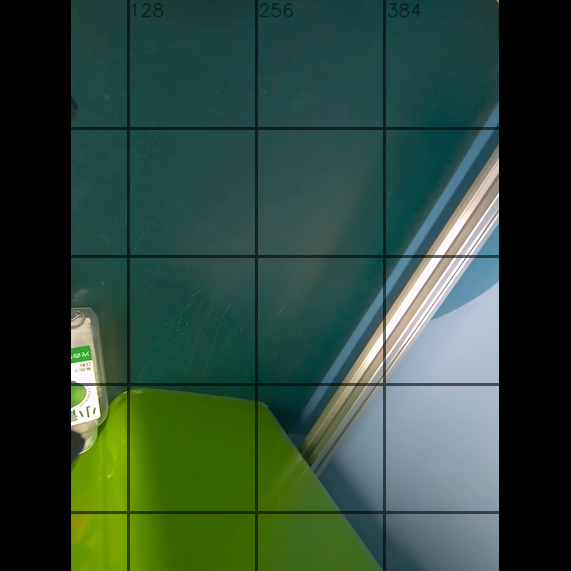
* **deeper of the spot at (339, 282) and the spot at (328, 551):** spot at (339, 282)
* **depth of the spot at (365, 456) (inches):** 16.9
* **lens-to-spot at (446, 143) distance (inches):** 14.8
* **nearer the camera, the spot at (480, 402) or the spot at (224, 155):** spot at (224, 155)
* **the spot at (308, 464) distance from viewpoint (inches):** 15.3
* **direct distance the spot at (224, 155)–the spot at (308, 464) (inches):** 14.5
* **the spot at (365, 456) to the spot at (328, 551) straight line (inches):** 5.9
